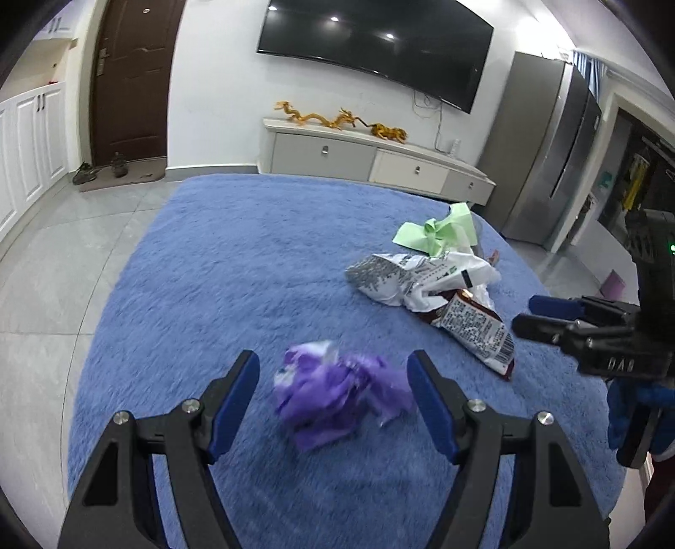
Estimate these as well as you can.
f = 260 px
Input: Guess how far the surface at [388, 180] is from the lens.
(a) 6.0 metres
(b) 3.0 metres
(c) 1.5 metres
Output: (c) 1.5 metres
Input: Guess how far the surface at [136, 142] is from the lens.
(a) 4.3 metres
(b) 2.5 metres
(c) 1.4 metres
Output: (c) 1.4 metres
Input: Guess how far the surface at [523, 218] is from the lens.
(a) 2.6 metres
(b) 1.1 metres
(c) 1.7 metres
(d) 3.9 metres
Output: (c) 1.7 metres
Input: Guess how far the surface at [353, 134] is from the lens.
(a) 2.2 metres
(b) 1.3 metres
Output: (b) 1.3 metres
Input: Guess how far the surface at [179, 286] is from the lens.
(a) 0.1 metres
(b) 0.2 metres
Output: (b) 0.2 metres
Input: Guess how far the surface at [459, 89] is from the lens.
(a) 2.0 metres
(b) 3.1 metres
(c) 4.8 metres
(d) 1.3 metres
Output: (d) 1.3 metres
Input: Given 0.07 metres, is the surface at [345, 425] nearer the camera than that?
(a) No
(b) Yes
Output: (a) No
